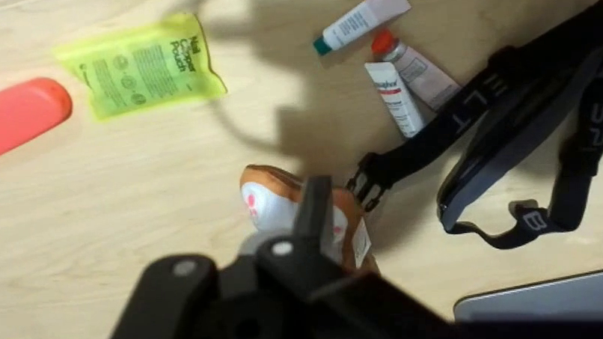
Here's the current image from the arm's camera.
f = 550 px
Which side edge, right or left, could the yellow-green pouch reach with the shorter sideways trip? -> left
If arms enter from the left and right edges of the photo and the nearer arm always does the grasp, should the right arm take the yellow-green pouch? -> no
